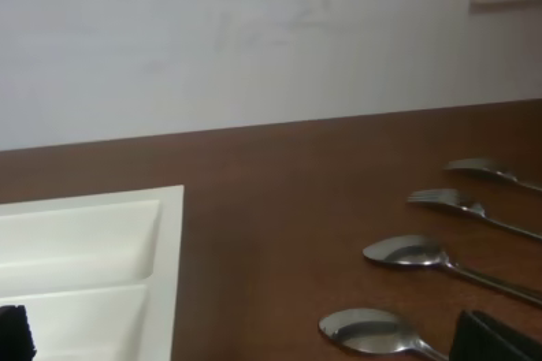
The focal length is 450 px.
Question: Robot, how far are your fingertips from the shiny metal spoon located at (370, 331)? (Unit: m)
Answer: ~0.24 meters

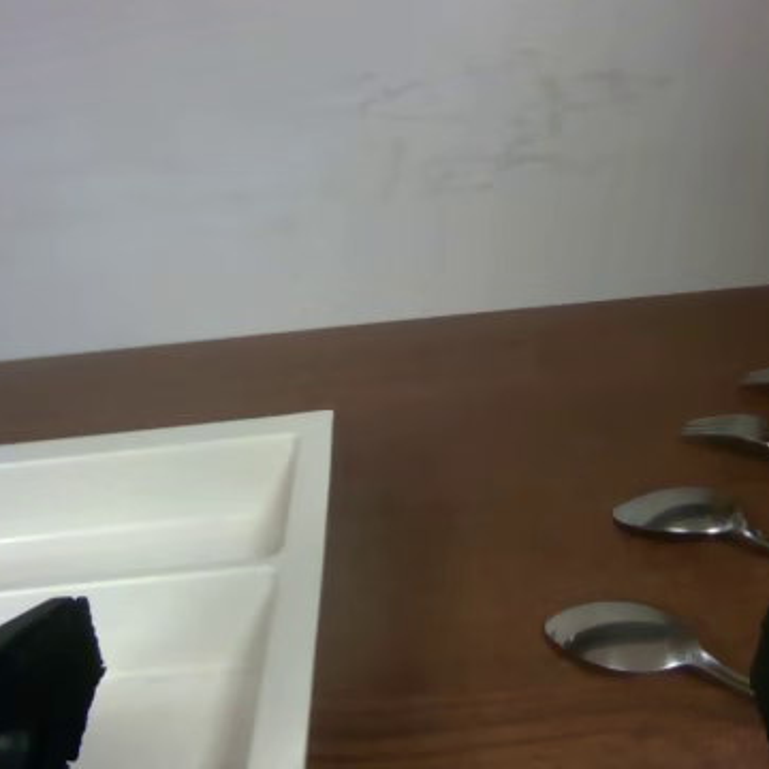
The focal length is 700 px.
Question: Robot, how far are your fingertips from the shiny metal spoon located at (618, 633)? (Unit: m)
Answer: ~0.25 meters

